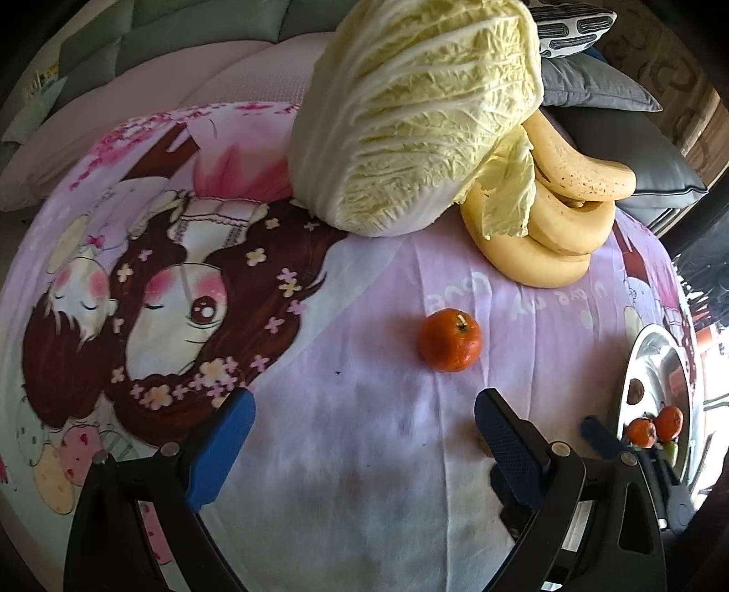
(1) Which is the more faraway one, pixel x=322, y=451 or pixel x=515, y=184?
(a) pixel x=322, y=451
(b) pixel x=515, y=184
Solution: (a) pixel x=322, y=451
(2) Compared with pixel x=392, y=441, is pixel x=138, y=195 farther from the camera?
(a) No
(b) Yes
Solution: (b) Yes
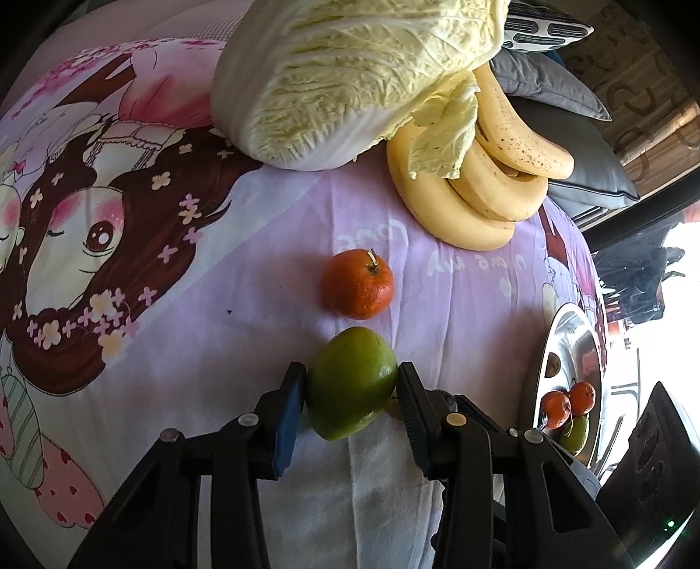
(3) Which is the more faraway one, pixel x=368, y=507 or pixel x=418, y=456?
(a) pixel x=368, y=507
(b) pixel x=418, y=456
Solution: (a) pixel x=368, y=507
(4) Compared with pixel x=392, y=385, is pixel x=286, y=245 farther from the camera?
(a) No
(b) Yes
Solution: (b) Yes
